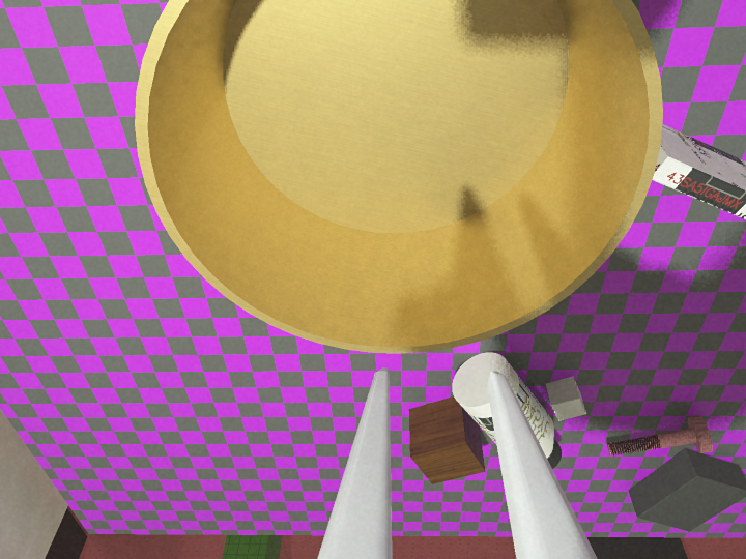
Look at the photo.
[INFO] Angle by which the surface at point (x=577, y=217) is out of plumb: 6°
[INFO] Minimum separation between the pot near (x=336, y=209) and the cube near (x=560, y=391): 16.5 cm
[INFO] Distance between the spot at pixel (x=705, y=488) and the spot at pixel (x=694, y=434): 6.6 cm
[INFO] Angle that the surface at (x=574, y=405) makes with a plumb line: 89°
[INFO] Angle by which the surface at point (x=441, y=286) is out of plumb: 7°
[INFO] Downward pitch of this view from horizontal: 50°
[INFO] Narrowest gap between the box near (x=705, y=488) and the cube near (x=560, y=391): 12.8 cm
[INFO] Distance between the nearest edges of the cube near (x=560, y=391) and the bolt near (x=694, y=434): 6.0 cm
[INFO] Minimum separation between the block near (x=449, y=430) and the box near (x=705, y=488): 17.7 cm
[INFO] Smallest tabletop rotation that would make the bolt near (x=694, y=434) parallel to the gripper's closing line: 22°
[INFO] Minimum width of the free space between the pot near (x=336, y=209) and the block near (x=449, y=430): 15.4 cm
